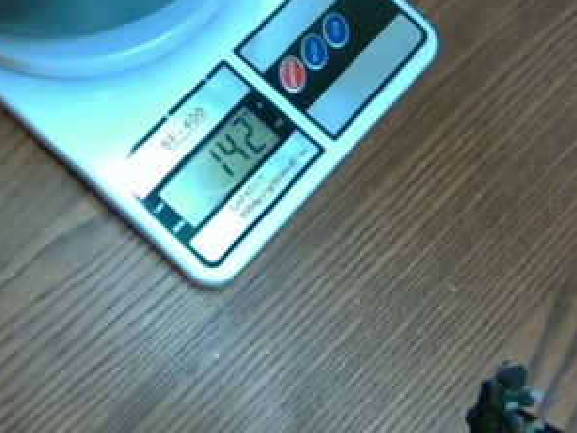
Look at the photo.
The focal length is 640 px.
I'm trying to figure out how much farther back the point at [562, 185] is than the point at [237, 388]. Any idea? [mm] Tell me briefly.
It's 49 mm farther away.
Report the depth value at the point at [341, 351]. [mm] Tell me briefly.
I'd say 255 mm.
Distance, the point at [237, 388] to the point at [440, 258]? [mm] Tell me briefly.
Somewhere around 98 mm.
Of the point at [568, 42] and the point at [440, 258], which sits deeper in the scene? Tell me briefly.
The point at [568, 42] is further.
